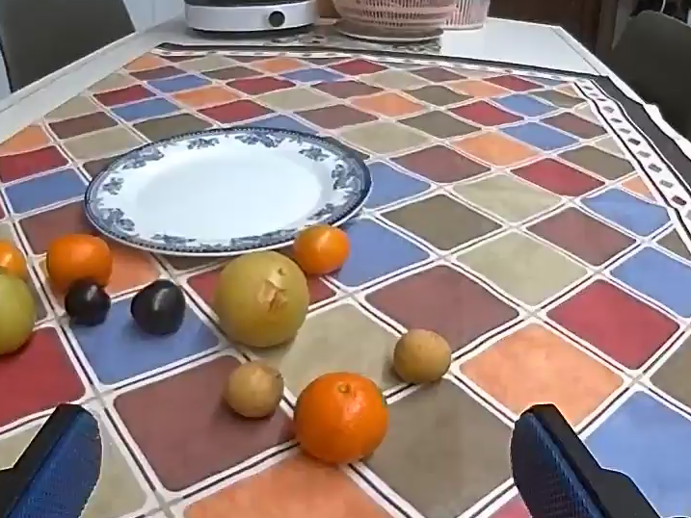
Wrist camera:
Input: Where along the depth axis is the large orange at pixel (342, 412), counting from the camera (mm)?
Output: Estimated at 234 mm.
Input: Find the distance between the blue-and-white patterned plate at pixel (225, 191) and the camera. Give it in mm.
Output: The depth is 464 mm.
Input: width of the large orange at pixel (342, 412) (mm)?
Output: Around 39 mm, I'd say.
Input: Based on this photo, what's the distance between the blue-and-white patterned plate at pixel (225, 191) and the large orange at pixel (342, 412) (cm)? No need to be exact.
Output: It comes to 27 cm.
